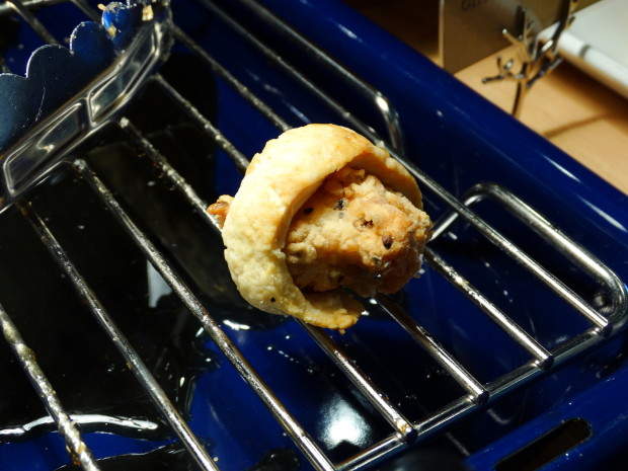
<question>What's the actual width across the biscuit dough wrapping seen at column 282, row 204, in cm? Use a full sentence.</question>
<answer>The width of the biscuit dough wrapping seen at column 282, row 204 is 5.1 cm.</answer>
<question>More than 3 cm wide: is that true of the golden brown pastry seen at column 322, row 226? Reply YES or NO.</question>
<answer>YES.</answer>
<question>Give the depth of the biscuit dough wrapping seen at column 282, row 204 relative to the camera. Use cm. Use a full sentence.</question>
<answer>In this image, the depth of the biscuit dough wrapping seen at column 282, row 204 is roughly 27.3 cm.</answer>
